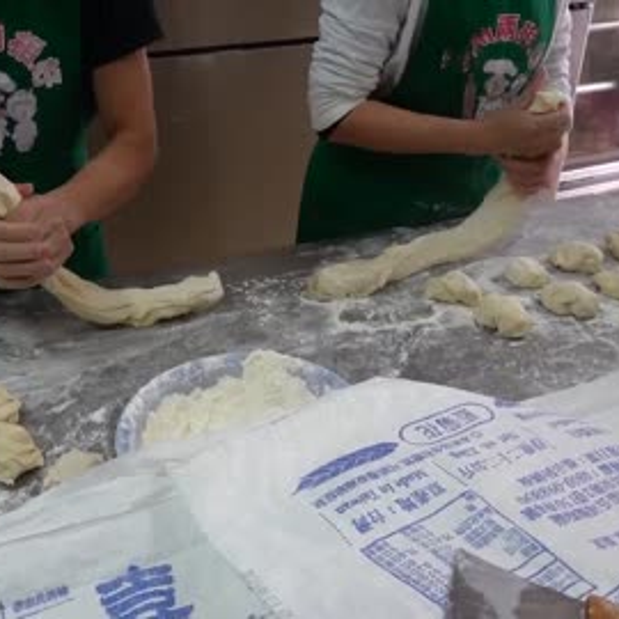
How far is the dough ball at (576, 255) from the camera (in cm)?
129.1
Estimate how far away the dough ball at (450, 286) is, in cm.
119.9
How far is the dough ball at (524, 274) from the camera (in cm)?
124.3
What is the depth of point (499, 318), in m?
1.14
